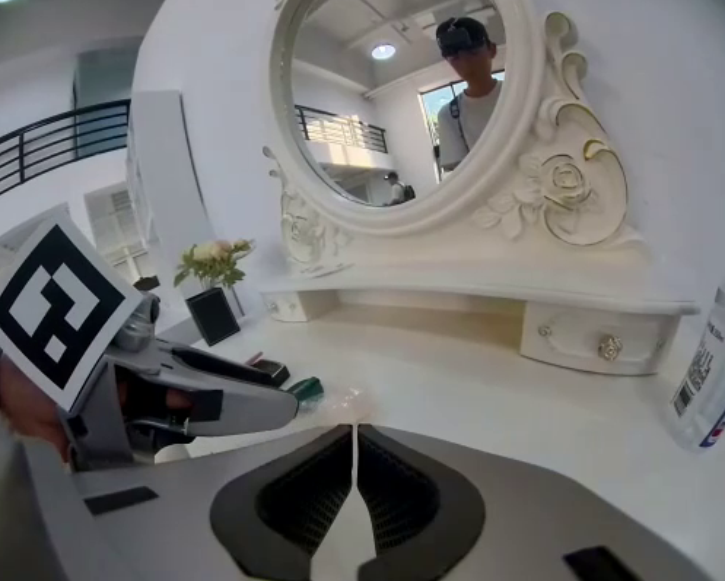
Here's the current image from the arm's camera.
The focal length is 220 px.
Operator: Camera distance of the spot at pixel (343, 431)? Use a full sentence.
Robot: The depth of the spot at pixel (343, 431) is 8.9 cm.
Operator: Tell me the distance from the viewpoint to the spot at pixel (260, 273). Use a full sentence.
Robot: The spot at pixel (260, 273) has a depth from the camera of 76.4 cm.
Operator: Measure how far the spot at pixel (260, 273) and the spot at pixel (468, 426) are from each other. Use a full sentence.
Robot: The segment joining the spot at pixel (260, 273) and the spot at pixel (468, 426) has a length of 78.4 cm.
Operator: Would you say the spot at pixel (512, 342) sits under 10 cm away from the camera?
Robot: Nope.
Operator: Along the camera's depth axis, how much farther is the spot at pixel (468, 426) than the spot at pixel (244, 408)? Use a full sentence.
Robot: With the spot at pixel (244, 408) set to zero depth, the spot at pixel (468, 426) sits at 3.8 cm.
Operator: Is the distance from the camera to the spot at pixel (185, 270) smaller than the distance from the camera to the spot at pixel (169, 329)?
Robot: Yep.
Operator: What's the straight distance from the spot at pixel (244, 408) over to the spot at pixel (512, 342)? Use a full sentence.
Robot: As the crow flies, the spot at pixel (244, 408) to the spot at pixel (512, 342) is 29.5 cm.
